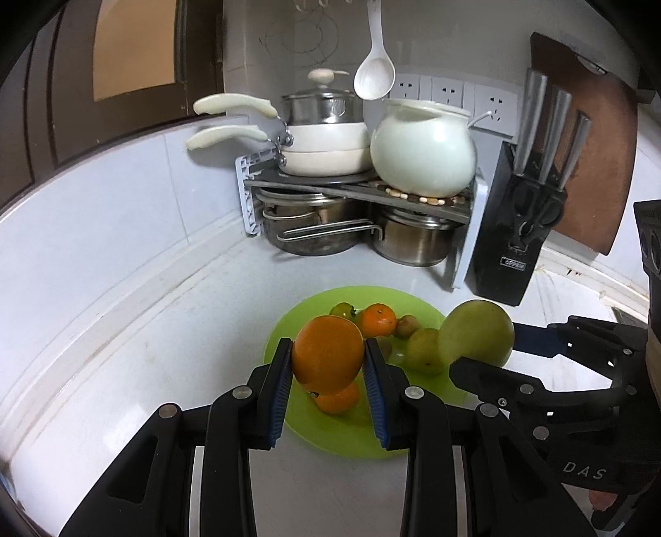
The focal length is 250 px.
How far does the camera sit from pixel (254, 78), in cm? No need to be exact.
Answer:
Pixel (254, 78) sits about 36 cm away.
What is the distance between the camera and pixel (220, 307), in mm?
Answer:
Close to 339 mm.
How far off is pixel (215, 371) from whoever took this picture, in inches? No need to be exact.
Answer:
10 in or so.
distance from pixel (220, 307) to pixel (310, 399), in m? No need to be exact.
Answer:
Around 0.20 m, point to point.
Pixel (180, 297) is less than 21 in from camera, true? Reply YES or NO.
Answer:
YES
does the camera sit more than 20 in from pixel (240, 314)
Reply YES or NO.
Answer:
NO
